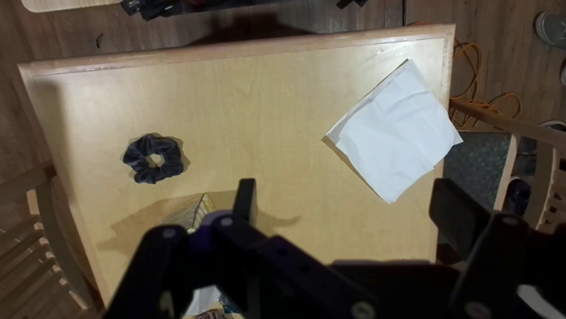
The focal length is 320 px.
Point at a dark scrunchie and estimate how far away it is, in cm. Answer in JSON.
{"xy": [138, 158], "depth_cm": 58.8}
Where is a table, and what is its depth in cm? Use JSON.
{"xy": [265, 111], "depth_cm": 59.3}
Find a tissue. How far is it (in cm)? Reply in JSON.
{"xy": [398, 137], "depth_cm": 62.2}
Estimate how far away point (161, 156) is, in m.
0.603
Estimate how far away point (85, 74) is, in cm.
54.6
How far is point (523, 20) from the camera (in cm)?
132.8
